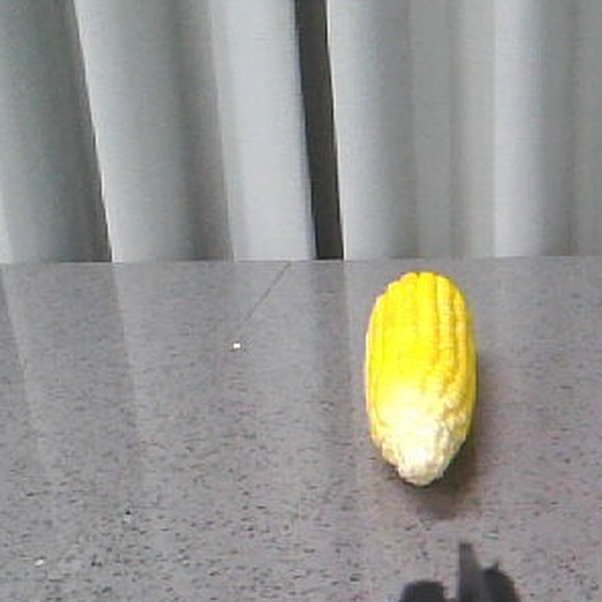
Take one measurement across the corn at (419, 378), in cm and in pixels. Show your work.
Real span: about 4.6 cm
Edge pixels: (365, 378), (476, 378)
Span in pixels = 476 - 365 = 111 px
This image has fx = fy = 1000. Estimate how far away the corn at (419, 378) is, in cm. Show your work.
Distance from the camera = focal length * real span / span in pixels = 1000 * 4.6 / 111 = 41.4 cm
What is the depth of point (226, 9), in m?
0.699
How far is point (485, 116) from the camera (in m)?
0.704
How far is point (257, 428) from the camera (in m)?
0.446
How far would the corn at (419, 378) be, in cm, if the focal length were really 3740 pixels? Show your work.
Distance from the camera = focal length * real span / span in pixels = 3740 * 4.6 / 111 = 155.0 cm
